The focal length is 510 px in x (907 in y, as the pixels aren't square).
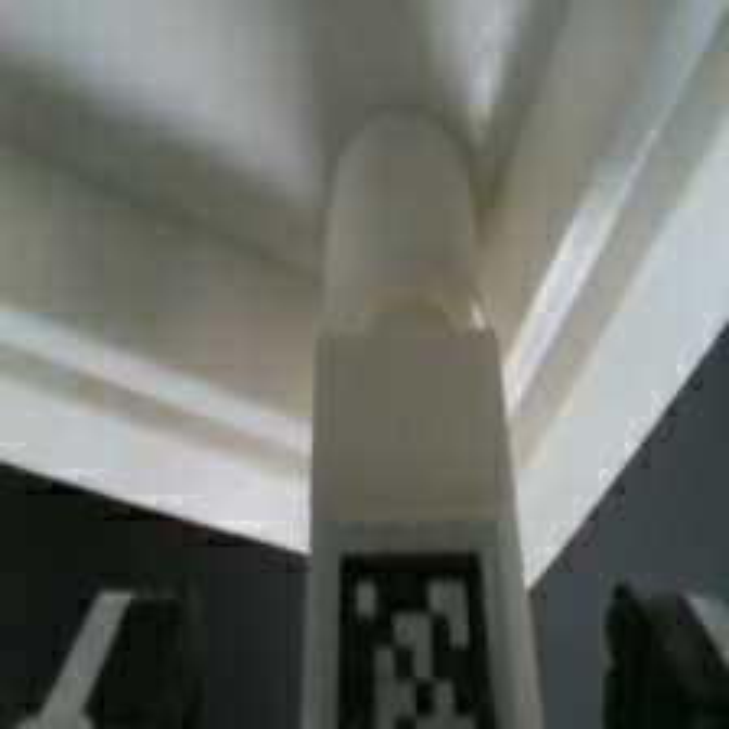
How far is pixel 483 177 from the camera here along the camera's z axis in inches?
4.76

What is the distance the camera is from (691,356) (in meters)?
0.104

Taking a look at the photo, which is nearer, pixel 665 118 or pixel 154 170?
pixel 665 118

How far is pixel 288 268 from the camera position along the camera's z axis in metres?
0.135

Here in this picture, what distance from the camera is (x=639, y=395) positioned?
11.0cm

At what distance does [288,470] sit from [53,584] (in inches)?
5.92

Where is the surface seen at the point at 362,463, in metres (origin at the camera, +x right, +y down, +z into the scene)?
(-0.001, 0.009, 0.074)

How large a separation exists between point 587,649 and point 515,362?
0.155 metres

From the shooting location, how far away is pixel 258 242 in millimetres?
132

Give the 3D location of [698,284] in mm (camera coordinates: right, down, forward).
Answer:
(61, -8, 96)

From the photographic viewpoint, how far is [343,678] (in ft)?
0.207

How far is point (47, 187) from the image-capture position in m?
0.121

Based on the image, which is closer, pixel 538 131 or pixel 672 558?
pixel 538 131

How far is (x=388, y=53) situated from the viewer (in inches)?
4.27

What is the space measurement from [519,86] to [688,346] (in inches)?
1.78

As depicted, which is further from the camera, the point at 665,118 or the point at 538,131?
the point at 538,131

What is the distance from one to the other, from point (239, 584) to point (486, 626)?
169 mm

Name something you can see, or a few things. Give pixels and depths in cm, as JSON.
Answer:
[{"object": "leg", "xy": [411, 424], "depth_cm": 8.1}]
